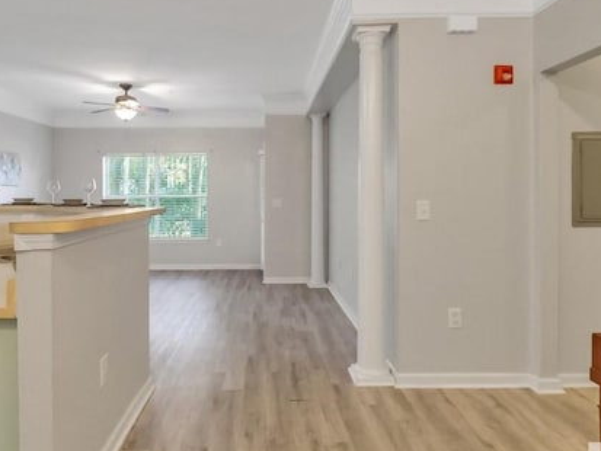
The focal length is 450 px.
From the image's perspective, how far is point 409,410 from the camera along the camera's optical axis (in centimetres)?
278

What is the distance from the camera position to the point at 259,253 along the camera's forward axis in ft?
25.9

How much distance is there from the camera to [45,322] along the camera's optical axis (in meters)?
1.50

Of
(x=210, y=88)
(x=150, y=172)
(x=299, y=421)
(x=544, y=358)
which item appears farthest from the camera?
(x=150, y=172)

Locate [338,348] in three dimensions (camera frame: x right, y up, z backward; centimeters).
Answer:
(31, -103, -391)

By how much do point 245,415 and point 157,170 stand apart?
597cm

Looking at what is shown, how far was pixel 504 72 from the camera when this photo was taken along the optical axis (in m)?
3.03

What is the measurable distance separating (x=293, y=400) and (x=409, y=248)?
1227 millimetres

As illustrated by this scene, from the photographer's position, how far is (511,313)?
3.14m

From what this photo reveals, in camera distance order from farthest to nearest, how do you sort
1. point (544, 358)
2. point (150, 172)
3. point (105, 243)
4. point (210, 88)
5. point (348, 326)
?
point (150, 172) > point (210, 88) > point (348, 326) > point (544, 358) > point (105, 243)

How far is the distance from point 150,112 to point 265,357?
17.4ft

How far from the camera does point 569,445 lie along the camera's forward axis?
2425 mm

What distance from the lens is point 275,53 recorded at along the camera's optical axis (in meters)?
4.46

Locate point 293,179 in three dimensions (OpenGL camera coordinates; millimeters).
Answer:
(-122, 694, -6713)

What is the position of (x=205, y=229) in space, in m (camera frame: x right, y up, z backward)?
(-1.67, -0.05, -7.84)

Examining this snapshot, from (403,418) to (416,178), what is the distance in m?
1.47

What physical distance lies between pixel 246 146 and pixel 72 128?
3084mm

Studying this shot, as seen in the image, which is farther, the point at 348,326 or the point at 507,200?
the point at 348,326

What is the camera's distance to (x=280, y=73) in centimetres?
528

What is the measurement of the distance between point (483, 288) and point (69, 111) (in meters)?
7.13

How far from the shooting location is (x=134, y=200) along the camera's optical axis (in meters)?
7.83

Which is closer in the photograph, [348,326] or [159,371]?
[159,371]

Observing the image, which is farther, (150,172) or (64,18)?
(150,172)
